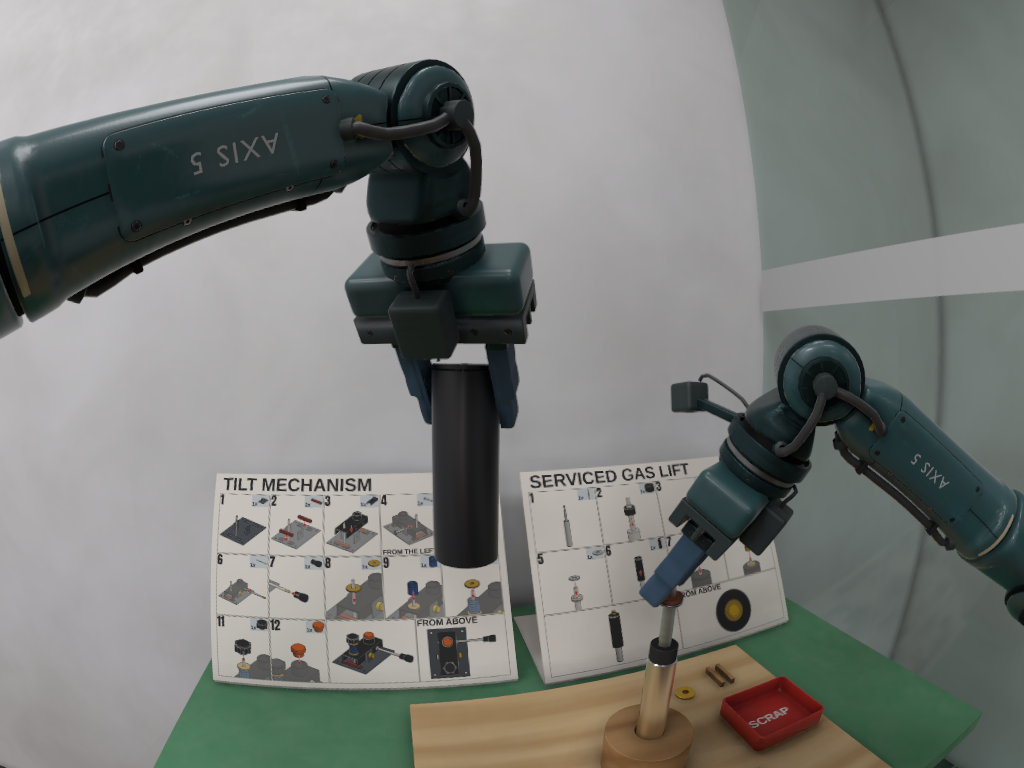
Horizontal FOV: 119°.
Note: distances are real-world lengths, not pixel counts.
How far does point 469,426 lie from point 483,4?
84.1 centimetres

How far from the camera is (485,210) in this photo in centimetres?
75.9

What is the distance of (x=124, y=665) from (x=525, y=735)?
2.720 feet

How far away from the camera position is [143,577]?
660 mm

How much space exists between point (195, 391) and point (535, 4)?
92.9cm

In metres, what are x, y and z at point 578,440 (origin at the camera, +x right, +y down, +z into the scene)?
(0.111, 0.095, 0.815)

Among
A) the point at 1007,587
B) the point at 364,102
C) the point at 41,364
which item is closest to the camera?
the point at 364,102

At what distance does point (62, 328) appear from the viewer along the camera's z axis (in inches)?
23.82

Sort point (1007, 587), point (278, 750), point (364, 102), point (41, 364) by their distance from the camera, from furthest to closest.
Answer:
point (41, 364)
point (278, 750)
point (1007, 587)
point (364, 102)

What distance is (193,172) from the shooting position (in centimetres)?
13.8

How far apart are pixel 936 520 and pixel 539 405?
0.61 metres

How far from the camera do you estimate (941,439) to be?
0.804 ft

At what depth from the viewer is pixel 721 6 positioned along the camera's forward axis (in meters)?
0.84

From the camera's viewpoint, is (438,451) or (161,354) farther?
(161,354)

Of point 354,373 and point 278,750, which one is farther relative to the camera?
point 354,373

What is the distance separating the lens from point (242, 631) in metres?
0.54

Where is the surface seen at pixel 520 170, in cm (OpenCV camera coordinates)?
(1.4, -35.6, 76.7)

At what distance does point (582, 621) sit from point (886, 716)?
44.1 centimetres

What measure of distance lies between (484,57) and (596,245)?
40.0cm

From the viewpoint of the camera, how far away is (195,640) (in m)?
0.69

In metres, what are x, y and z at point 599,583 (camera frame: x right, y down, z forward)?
(0.122, 0.278, 0.640)

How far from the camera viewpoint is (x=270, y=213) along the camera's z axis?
199mm

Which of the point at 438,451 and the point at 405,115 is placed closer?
the point at 405,115
